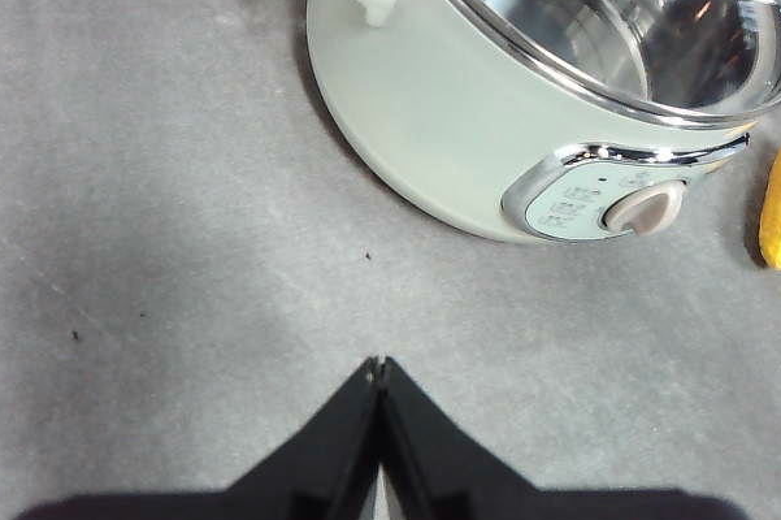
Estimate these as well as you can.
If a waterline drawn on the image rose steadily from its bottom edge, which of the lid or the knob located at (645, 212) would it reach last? The lid.
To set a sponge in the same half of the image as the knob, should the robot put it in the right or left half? Right.
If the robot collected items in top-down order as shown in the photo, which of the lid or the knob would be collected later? The knob.
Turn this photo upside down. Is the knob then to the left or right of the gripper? Left.
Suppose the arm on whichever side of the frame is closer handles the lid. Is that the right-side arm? Yes.
